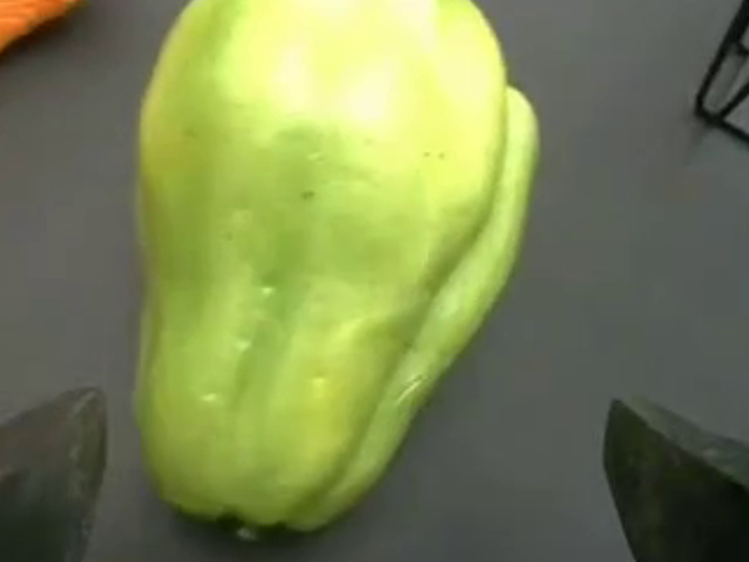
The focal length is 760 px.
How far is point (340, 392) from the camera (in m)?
0.12
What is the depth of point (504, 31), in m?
0.19
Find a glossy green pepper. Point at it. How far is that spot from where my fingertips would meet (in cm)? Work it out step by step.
Where the fingertips would meet: pixel (370, 421), depth ≈ 10.9 cm
Glossy green pepper: pixel (326, 230), depth ≈ 11.1 cm
Ahead = object depth - fingertip depth = 11.1 - 10.9 = 0.2 cm
Right of the fingertips ≈ -0.6 cm
Down from the fingertips ≈ -2.7 cm
Distance = sqrt(ahead^2 + right^2 + down^2) = sqrt(0.2^2 + (-0.6)^2 + (-2.7)^2) = 2.8 cm
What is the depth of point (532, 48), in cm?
19.1
